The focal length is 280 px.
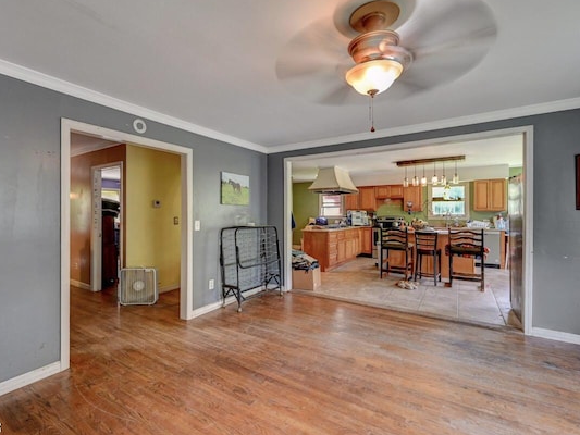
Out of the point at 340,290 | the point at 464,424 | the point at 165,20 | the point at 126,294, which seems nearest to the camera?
the point at 165,20

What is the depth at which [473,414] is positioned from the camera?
6.30 feet

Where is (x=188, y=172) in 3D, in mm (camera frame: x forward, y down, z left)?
(3413, -555, 1259)

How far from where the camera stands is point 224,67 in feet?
6.90

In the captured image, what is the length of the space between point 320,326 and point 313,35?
110 inches

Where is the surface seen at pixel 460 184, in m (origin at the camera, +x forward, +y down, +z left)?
(7.75, -0.86, -4.37)

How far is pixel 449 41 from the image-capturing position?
1.88 metres

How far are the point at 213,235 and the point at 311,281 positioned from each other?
183 cm

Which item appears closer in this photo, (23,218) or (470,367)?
(23,218)

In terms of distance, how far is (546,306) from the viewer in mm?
3172

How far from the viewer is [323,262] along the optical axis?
20.8ft

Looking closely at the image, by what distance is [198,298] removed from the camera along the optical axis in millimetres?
3558

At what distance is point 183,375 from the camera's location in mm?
2209

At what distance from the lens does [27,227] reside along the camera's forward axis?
2023 millimetres

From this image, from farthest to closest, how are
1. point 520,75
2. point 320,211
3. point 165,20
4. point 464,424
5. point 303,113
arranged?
point 320,211 → point 303,113 → point 520,75 → point 464,424 → point 165,20

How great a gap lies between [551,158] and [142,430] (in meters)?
4.27

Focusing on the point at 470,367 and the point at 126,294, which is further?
the point at 126,294

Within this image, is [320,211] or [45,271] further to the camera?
[320,211]

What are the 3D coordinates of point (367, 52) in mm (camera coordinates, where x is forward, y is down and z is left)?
(1750, -991, -454)

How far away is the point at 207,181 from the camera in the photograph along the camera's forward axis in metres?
3.69

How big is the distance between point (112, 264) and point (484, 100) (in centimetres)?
577

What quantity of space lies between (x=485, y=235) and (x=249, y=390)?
6.71 meters

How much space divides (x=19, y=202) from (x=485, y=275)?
7227mm
